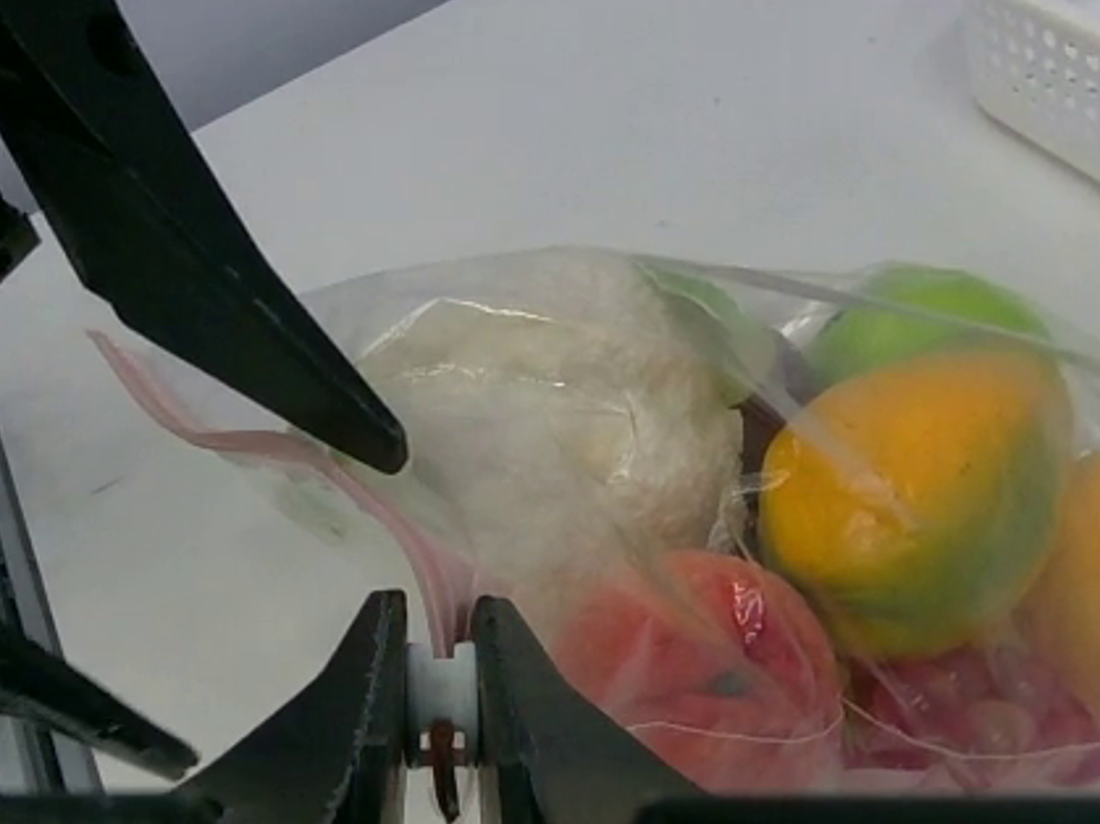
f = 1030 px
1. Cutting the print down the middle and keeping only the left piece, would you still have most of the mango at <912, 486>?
no
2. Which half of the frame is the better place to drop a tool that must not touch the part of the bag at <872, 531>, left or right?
left
